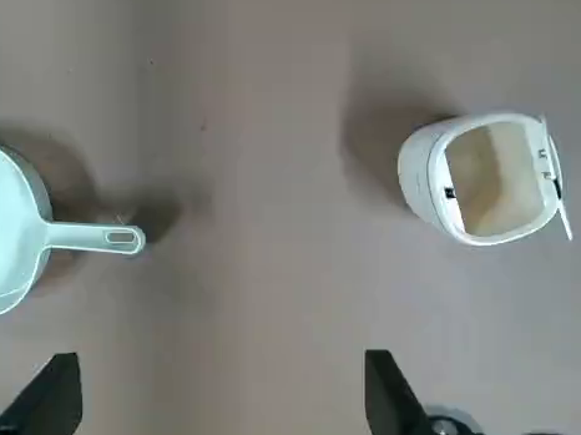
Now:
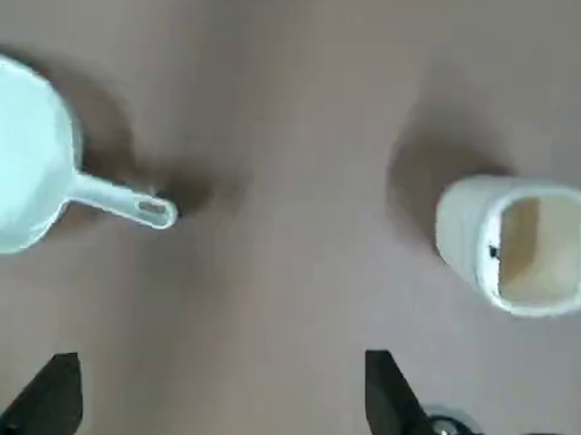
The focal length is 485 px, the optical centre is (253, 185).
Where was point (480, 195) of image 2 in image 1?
[425, 143]
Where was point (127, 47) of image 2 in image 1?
[65, 95]
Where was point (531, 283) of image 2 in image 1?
[503, 214]
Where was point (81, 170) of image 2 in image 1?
[50, 218]
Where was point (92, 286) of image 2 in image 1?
[92, 324]
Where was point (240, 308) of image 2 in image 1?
[235, 311]
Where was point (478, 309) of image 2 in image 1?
[464, 253]
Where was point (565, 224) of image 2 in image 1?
[515, 148]
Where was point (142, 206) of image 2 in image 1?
[112, 237]
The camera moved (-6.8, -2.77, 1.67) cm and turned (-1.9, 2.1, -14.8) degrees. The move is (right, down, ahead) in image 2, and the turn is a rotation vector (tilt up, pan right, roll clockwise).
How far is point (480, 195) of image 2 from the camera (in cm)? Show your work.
Match in image 1: (425, 143)
Lens distortion: small
Without the rotation = (425, 143) rotated by (1.9, -2.1, 14.8) degrees = (413, 170)
Shift in x = 413 − 480 = -67 px
Pixels from centre = 413 − 253 = 160 px
Depth = (focal length × move right − pixels from centre × move ahead) ÷ shift = (485 × (-6.8) − 160 × 1.67) ÷ (-67) = (-3298 − 267.2) ÷ (-67) = -3565.2 ÷ (-67) = 53.2 cm
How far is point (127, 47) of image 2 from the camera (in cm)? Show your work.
Match in image 1: (65, 95)
Lens distortion: small
Without the rotation = (65, 95) rotated by (1.9, -2.1, 14.8) degrees = (75, 29)
Shift in x = 75 − 127 = -52 px
Pixels from centre = 75 − 253 = -178 px
Depth = (focal length × move right − pixels from centre × move ahead) ÷ shift = (485 × (-6.8) − (-178) × 1.67) ÷ (-52) = (-3298 − (-297.26)) ÷ (-52) = -3000.74 ÷ (-52) = 57.7 cm
